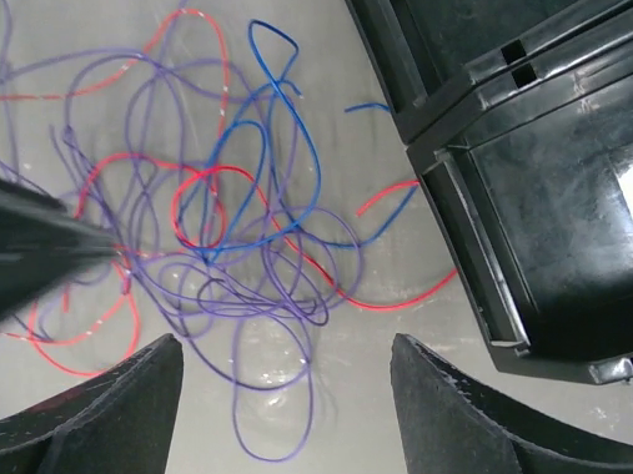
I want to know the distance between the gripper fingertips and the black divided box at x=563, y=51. Estimated at 5.5 inches.
